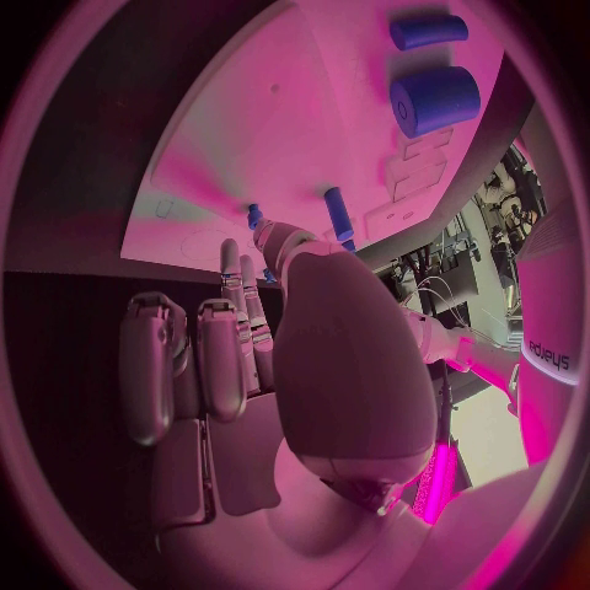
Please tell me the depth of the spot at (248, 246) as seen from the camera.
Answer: 21.0 cm
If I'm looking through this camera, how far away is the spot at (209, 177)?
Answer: 9.9 cm
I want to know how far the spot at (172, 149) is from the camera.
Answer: 6.9 cm
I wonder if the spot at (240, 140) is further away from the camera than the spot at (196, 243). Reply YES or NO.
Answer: NO
